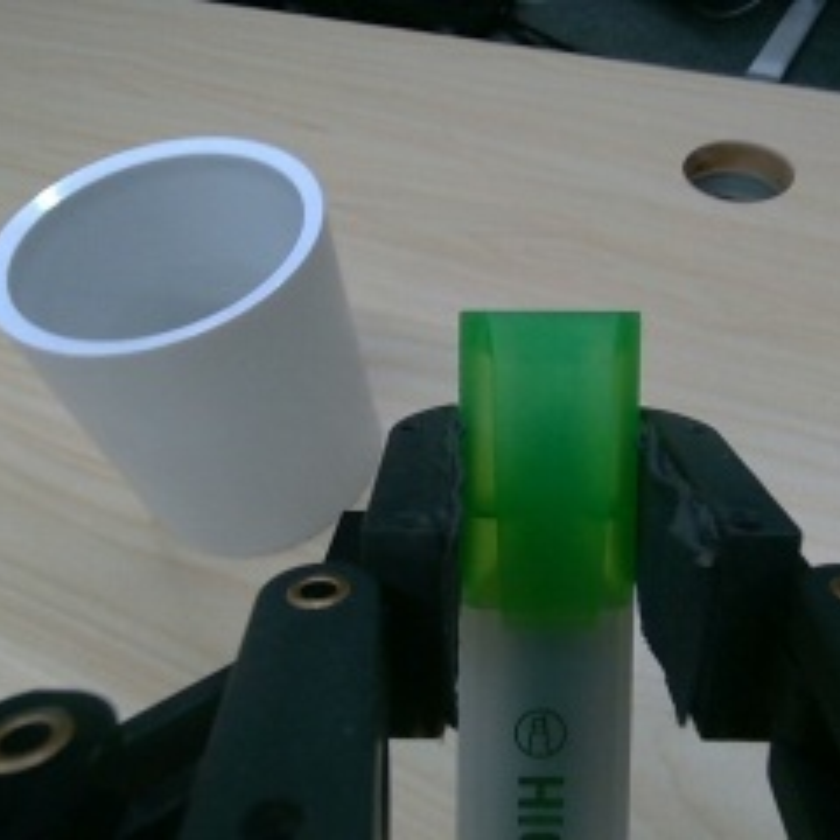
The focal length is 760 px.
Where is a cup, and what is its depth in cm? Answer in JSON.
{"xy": [187, 334], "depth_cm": 16.9}
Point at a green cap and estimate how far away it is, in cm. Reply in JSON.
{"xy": [551, 460], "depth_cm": 9.2}
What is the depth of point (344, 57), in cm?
44.9
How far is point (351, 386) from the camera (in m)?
0.227
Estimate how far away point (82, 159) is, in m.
0.398
